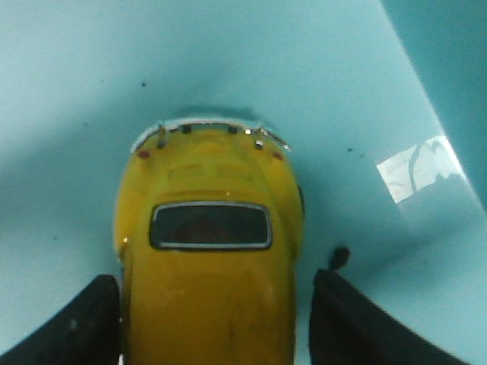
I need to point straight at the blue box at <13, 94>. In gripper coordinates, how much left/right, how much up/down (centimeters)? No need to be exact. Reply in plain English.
The in-plane displacement from the gripper axis to the blue box at <13, 94> amounts to 5 centimeters to the left and 5 centimeters up.
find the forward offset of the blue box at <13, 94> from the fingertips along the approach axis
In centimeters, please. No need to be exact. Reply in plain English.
The forward distance from the fingertips along the approach axis to the blue box at <13, 94> is 3 centimeters.
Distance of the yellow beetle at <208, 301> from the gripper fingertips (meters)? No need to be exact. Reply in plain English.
The gap between the jaw tips and the yellow beetle at <208, 301> is about 0.02 meters.
